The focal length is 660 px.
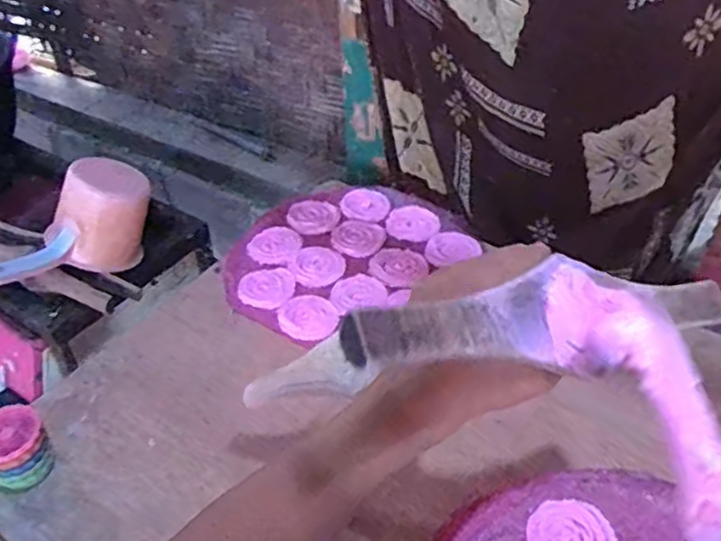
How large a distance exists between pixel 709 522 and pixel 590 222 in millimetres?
578

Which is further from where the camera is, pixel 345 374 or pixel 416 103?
pixel 416 103

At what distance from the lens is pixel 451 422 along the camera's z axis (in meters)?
0.40

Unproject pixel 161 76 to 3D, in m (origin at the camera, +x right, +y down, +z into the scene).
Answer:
(-0.450, -0.438, 1.486)

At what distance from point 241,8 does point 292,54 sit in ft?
0.40

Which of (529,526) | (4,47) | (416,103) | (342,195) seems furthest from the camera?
(4,47)

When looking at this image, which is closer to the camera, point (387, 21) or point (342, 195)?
point (387, 21)

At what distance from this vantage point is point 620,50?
708 mm

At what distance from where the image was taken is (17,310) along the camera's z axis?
944 mm

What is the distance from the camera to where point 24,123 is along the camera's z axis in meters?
1.54

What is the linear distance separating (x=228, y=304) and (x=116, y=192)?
0.25 meters

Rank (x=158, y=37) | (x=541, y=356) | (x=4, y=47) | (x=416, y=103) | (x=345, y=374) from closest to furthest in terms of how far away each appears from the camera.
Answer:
1. (x=541, y=356)
2. (x=345, y=374)
3. (x=416, y=103)
4. (x=4, y=47)
5. (x=158, y=37)

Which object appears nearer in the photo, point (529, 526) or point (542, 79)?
point (529, 526)

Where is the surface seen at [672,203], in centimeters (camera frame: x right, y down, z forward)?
(34.9, -7.5, 75.4)

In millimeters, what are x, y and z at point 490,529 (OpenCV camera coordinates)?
(119, 237, 611)

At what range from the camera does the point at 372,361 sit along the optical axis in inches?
11.54

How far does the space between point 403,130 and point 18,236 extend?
0.62 metres

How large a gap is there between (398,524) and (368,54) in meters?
0.62

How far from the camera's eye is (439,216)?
38.04 inches

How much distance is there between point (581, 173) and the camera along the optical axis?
2.646ft

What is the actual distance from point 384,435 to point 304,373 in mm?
150

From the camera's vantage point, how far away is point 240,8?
1.20 metres

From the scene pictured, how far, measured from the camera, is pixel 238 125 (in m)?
1.37
